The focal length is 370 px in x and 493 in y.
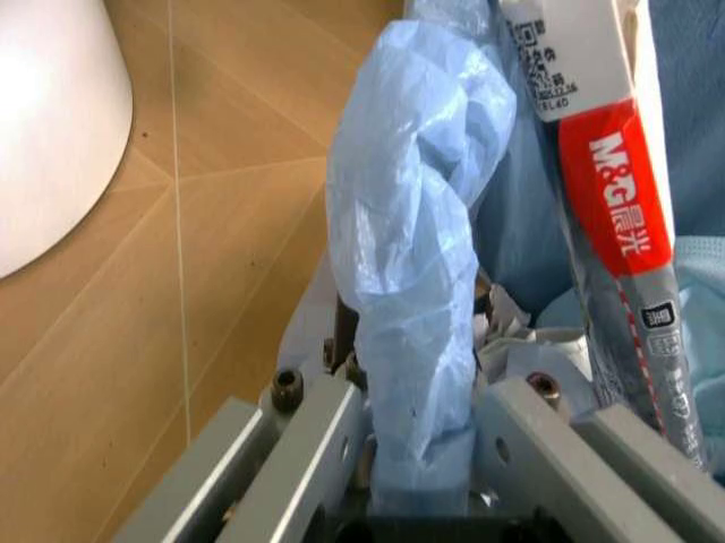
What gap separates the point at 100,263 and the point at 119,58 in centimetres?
18.9

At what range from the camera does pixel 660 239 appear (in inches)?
3.59

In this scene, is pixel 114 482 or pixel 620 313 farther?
pixel 114 482

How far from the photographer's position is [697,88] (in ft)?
0.507

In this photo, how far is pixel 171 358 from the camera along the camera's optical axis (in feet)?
1.211

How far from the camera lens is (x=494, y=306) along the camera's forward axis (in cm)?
20.1

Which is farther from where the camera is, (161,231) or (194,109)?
(194,109)

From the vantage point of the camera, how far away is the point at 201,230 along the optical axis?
16.57 inches

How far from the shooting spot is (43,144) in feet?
1.075

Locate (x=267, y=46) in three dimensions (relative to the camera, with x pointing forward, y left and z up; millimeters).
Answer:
(532, 132, 246)

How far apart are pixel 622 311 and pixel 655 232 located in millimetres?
21

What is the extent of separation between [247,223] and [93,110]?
0.172 meters

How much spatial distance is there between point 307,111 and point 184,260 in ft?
0.723

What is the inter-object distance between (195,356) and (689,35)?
39.9 cm

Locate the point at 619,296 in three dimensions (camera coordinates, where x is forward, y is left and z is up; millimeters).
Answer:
(102, -73, -5)

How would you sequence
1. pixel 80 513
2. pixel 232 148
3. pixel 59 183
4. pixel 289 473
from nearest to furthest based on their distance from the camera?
pixel 289 473
pixel 80 513
pixel 59 183
pixel 232 148

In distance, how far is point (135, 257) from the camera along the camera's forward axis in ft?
1.308

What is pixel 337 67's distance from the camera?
53.7 cm

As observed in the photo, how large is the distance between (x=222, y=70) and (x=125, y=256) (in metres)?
0.233

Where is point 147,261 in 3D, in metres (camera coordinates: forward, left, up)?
(0.400, 0.231, 0.009)

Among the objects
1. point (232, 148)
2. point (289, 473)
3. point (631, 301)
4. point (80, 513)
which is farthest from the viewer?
point (232, 148)

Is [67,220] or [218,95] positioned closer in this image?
[67,220]

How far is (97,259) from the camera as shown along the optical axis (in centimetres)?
39.2
